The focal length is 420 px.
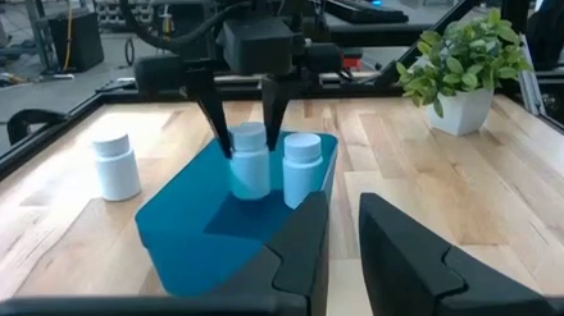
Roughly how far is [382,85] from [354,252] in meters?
0.456

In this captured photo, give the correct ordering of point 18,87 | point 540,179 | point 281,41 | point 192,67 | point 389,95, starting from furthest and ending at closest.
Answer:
point 18,87
point 389,95
point 540,179
point 192,67
point 281,41

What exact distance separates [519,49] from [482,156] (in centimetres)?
16.0

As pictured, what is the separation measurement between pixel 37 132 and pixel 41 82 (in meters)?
3.378

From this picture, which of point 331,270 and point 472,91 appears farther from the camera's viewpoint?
point 472,91

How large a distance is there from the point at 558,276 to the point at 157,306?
390 millimetres

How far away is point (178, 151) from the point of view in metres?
0.590

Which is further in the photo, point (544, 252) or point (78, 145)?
point (78, 145)

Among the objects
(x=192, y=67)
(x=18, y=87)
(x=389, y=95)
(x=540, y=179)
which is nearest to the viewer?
(x=192, y=67)

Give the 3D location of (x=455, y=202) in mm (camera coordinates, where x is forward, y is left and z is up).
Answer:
(436, -186, -48)

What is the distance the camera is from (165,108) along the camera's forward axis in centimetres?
74.4

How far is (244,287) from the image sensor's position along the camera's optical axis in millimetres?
61

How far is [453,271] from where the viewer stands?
0.210 feet

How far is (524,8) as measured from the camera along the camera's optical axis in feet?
2.247

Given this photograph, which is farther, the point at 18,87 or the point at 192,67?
the point at 18,87

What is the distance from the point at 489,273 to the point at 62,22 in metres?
4.096

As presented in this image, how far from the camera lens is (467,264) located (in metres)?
0.067

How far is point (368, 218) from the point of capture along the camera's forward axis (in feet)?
0.299

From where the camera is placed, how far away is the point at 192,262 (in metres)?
0.315

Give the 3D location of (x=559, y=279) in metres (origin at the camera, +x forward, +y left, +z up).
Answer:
(0.329, -0.227, -0.100)

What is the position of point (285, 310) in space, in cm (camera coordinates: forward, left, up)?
(3.7, 0.0, -1.3)

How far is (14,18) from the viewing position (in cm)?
373.4

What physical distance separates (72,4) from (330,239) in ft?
13.779
